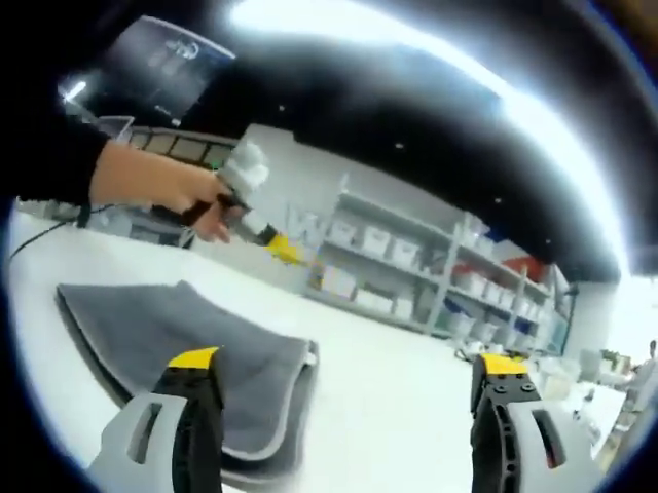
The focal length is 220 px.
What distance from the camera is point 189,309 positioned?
0.331m

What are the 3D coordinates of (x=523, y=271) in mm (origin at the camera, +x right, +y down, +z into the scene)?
(2780, 219, 2513)

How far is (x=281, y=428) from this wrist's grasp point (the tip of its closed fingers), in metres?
0.118

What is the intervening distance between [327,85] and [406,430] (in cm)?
271.0

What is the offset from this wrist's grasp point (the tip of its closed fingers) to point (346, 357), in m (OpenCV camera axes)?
(-0.002, 0.170, 0.328)

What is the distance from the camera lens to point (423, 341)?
94.8 centimetres

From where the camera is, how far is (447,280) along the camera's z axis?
7.603 ft

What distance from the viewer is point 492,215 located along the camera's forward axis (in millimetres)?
2917

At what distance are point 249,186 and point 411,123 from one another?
8.001ft

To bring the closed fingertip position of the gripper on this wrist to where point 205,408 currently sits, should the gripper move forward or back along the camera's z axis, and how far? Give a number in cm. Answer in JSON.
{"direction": "back", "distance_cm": 6.9}

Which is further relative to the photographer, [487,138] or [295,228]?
[295,228]

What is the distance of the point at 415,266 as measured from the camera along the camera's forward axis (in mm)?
2852

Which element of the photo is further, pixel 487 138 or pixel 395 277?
pixel 395 277

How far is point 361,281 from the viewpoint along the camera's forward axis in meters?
2.879

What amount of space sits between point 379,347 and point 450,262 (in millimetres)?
2066

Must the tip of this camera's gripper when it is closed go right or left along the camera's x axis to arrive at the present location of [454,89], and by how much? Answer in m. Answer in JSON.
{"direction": "right", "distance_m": 1.034}

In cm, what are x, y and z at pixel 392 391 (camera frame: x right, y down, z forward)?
(8.9, 24.4, 33.6)

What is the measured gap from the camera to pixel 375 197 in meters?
2.997

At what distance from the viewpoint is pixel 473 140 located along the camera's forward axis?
1885 mm

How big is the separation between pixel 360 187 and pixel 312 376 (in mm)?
2956

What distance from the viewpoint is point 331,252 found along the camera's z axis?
284.3 cm

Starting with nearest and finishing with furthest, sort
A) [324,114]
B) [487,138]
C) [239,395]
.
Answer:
[239,395]
[487,138]
[324,114]

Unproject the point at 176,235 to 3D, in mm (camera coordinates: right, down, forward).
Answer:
(-2071, -271, 2139)

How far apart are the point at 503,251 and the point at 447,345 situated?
10.943ft

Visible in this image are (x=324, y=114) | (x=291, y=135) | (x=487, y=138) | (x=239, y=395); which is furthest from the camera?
(x=291, y=135)

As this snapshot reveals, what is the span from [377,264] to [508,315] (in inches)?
106.84

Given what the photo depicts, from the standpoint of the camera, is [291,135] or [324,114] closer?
[324,114]
